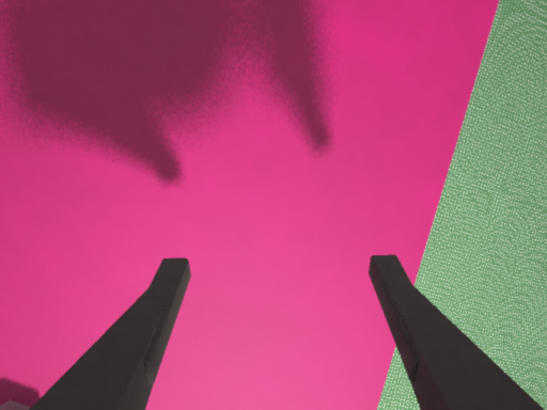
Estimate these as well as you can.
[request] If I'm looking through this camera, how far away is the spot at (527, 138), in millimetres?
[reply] From the viewpoint of this photo, the spot at (527, 138) is 1130 millimetres away.
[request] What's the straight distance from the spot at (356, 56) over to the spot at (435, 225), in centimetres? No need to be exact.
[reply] From the spot at (356, 56) to the spot at (435, 225) it is 105 centimetres.
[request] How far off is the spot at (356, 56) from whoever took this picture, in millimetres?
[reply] The camera sees the spot at (356, 56) at a depth of 164 millimetres.
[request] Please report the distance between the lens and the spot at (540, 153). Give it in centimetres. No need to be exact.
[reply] In camera coordinates, the spot at (540, 153) has a depth of 115 centimetres.
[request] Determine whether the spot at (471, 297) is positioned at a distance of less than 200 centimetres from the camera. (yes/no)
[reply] Yes
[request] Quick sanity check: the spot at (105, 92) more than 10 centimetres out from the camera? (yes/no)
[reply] Yes
